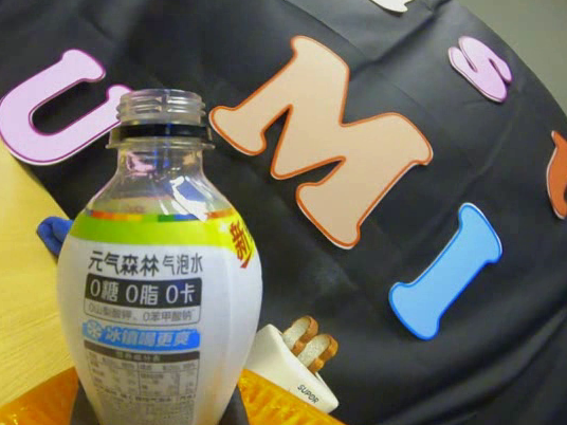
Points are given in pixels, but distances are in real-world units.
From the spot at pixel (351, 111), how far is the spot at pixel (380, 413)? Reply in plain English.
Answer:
About 80.8 cm apart.
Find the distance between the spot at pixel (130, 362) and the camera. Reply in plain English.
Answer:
I'd estimate 8.1 cm.
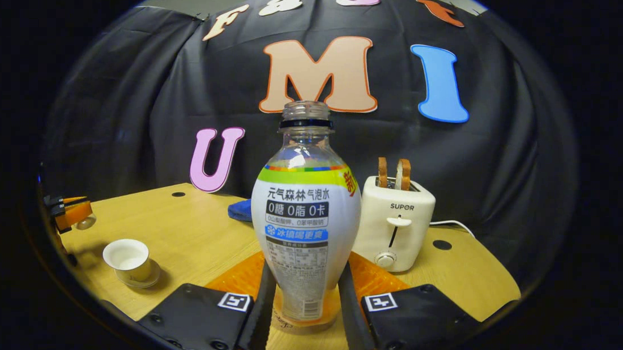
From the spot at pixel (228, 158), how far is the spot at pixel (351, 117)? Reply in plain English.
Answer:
About 45.5 cm apart.
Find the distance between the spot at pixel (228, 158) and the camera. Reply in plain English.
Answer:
I'd estimate 61.7 cm.
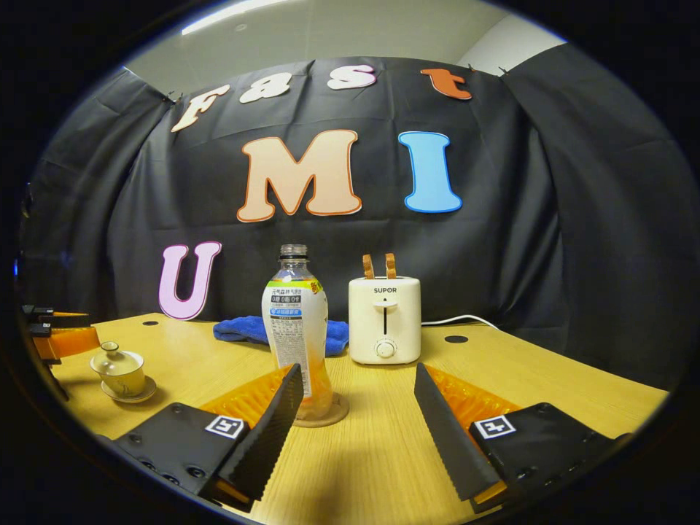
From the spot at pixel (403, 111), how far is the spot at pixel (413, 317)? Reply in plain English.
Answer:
About 78.4 cm apart.
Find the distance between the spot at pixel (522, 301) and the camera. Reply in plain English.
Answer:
I'd estimate 57.6 cm.
